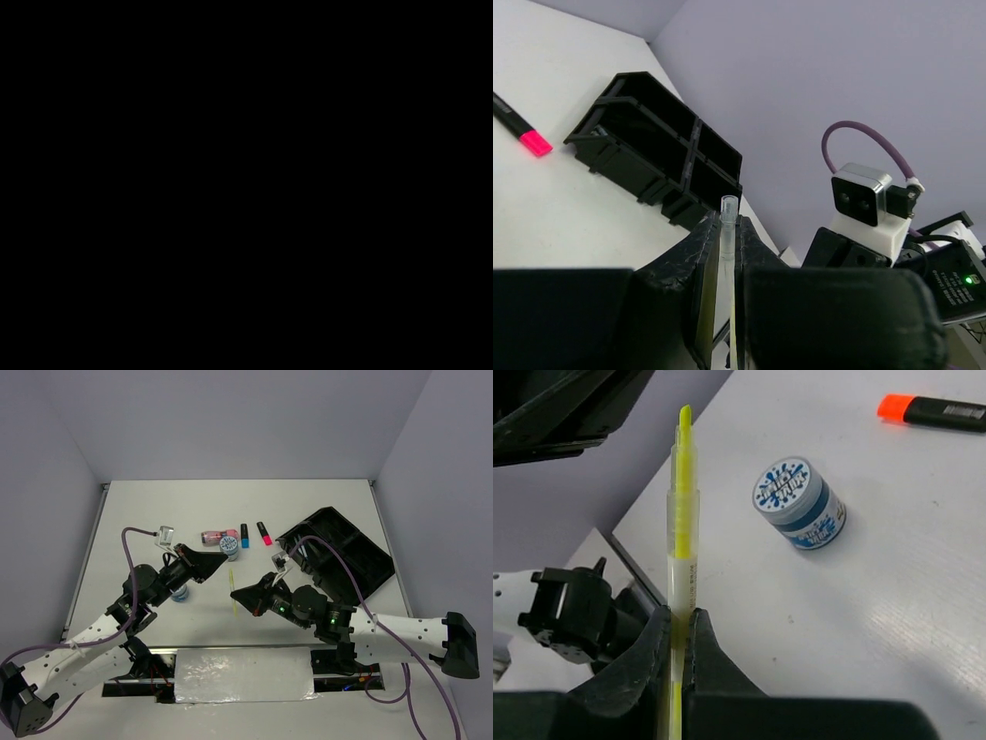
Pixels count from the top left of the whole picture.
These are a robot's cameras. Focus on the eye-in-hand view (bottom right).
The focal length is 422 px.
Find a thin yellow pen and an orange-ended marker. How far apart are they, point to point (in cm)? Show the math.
Thin yellow pen: at (682, 516), depth ≈ 12.6 cm
Orange-ended marker: at (939, 412), depth ≈ 37.3 cm
Gap across the image ≈ 25.3 cm
Depth gap = 37.3 - 12.6 = 24.7 cm
Total distance = sqrt(gap across the image^2 + depth gap^2) = sqrt(25.3^2 + 24.7^2) = 35.4 cm
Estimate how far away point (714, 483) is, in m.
0.573
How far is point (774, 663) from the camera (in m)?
0.387
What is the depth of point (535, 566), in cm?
71.6
